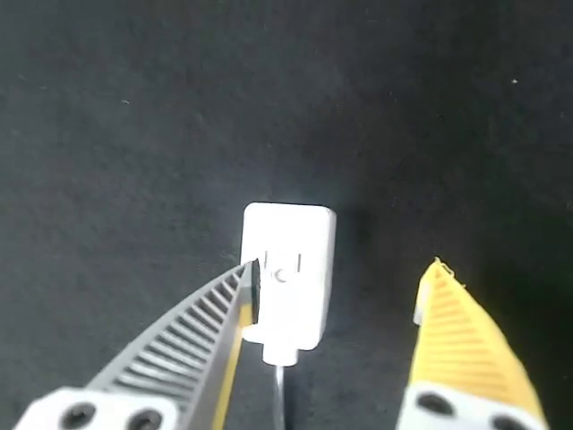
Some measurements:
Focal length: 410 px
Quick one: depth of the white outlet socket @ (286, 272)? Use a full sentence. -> Measured from the camera, the white outlet socket @ (286, 272) is 13.4cm away.
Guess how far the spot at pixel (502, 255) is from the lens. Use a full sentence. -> The camera's distance to the spot at pixel (502, 255) comes out to 14.0cm.
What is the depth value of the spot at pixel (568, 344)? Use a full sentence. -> Looking through the camera, the spot at pixel (568, 344) is about 13.4cm away.
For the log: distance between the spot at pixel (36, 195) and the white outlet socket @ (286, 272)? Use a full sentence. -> From the spot at pixel (36, 195) to the white outlet socket @ (286, 272) it is 13.6cm.
